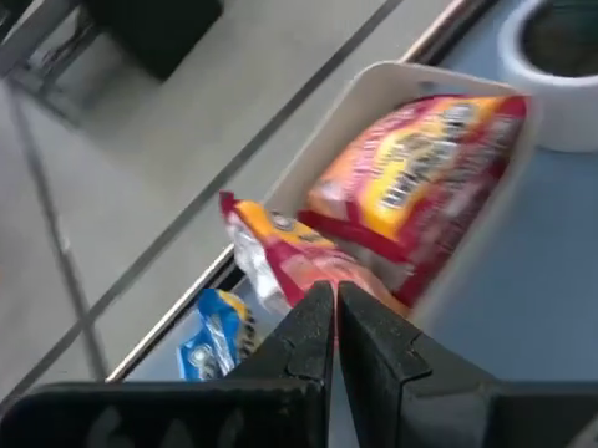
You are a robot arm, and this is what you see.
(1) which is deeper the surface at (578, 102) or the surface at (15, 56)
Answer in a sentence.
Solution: The surface at (15, 56) is more distant.
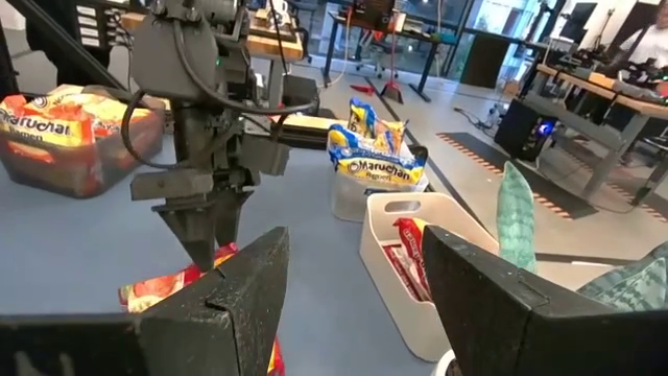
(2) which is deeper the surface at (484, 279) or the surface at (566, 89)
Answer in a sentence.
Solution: The surface at (566, 89) is more distant.
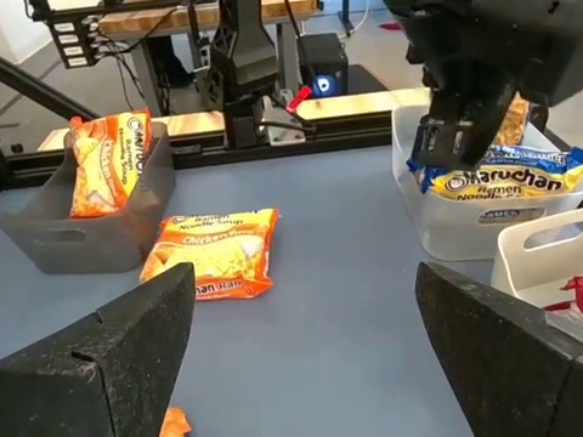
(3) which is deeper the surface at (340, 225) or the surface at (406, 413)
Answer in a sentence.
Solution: The surface at (340, 225) is more distant.
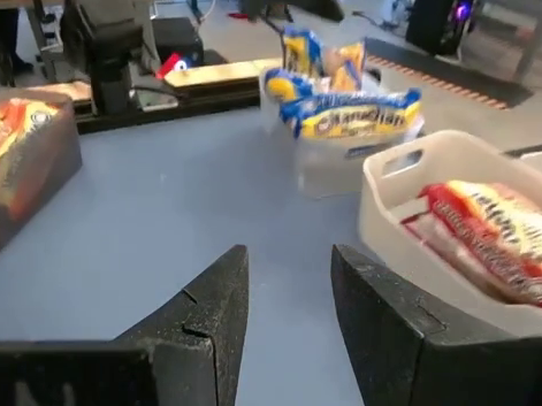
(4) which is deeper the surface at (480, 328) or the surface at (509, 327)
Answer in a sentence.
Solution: The surface at (509, 327) is more distant.
